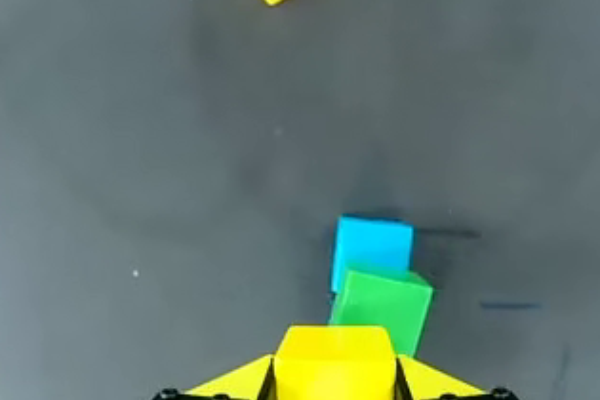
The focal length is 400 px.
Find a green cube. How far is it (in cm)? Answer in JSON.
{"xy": [372, 300], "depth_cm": 13.4}
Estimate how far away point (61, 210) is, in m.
0.19
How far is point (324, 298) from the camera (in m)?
0.19
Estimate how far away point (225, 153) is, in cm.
18.8
